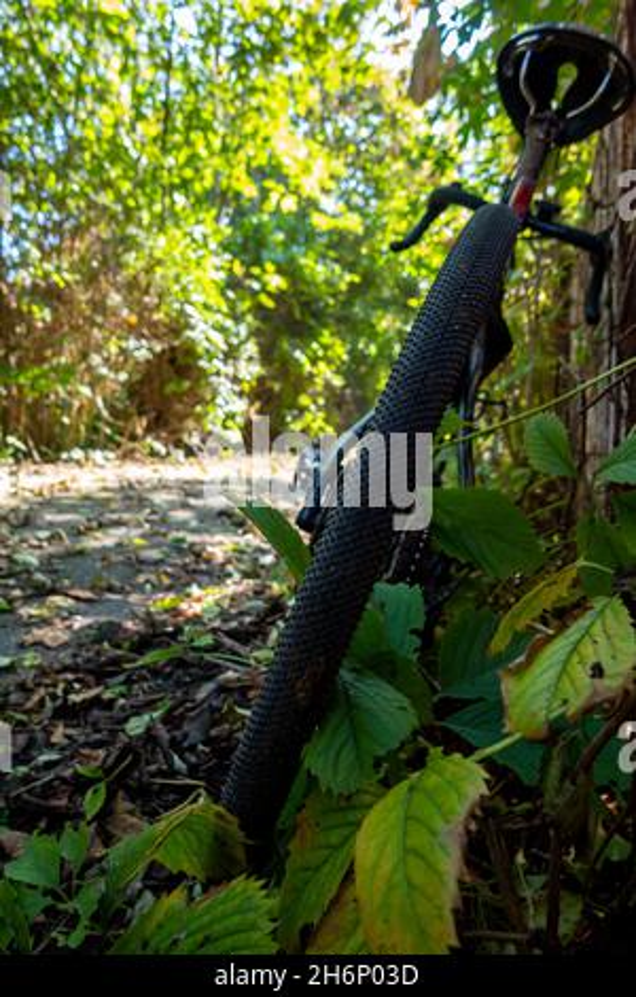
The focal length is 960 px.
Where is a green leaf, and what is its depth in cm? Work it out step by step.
Pixel: (416, 858)
Opposite edges: (391, 953), (444, 756)
Size in the image = √((444 − 391)² + (953 − 756)²) = 204 px
True size ≈ 12.8 cm
Depth = focal length × true size / size in the image = 960 × 12.8 / 204 = 60.2 cm
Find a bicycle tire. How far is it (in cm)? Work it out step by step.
Pixel: (363, 531)
Opposite edges: (242, 824), (497, 206)
Size in the image = √((497 − 242)² + (824 − 206)²) = 669 px
True size ≈ 57.5 cm
Depth = focal length × true size / size in the image = 960 × 57.5 / 669 = 82.5 cm
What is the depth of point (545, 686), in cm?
60.1
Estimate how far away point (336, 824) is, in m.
0.716
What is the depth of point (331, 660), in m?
0.797
